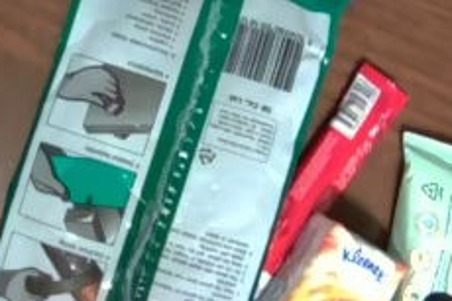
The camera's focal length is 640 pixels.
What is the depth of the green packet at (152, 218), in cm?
32.2
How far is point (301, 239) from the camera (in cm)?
33.0
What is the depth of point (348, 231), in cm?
31.5
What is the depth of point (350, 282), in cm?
31.5
